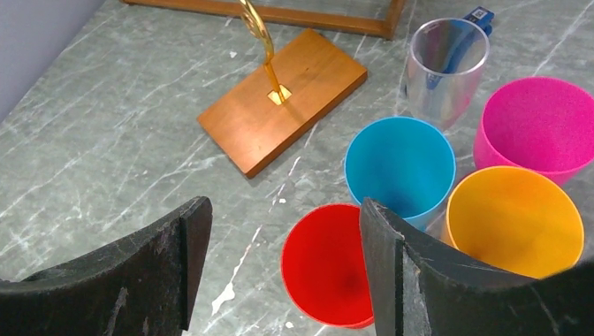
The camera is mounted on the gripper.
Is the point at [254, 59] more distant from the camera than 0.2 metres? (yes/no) yes
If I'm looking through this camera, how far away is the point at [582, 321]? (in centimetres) approx. 3.9 centimetres
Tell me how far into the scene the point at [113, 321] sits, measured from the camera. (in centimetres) approx. 7.5 centimetres
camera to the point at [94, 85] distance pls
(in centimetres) approx. 62.4 centimetres
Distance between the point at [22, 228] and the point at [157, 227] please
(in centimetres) approx. 54.9 centimetres
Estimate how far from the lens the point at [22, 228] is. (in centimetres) approx. 53.5 centimetres
